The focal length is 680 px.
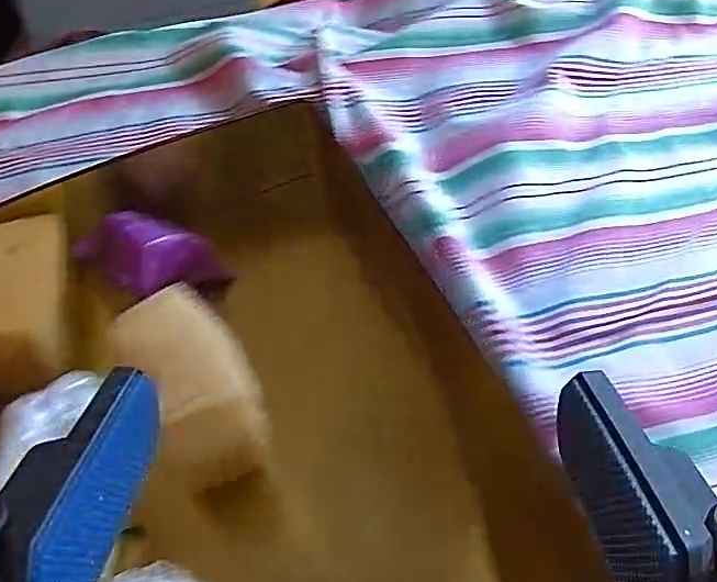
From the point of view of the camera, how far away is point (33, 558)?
0.071 metres

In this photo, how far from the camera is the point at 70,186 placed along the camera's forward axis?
1.029 feet

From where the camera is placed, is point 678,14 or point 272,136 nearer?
point 272,136

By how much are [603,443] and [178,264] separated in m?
0.241

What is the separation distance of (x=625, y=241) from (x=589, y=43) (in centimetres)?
16.8

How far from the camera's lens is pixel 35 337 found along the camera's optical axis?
0.259 meters

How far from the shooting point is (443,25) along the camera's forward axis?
439 mm

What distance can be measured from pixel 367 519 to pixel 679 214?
0.716ft

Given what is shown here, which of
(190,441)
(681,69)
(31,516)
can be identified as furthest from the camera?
(681,69)

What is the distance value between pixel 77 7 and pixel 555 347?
3.002ft

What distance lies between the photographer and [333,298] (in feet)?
1.031

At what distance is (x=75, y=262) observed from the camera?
1.066 feet

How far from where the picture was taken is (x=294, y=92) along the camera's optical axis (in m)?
0.400

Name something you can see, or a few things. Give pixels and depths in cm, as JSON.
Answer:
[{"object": "gold tin box", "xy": [405, 416], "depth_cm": 27.2}, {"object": "purple packet", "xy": [153, 252], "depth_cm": 29.0}]

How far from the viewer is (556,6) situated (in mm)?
434

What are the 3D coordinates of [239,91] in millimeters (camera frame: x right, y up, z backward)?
(-76, 126, -413)

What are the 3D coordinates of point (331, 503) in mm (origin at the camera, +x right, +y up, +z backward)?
(-10, -82, -252)

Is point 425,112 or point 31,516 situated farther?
point 425,112
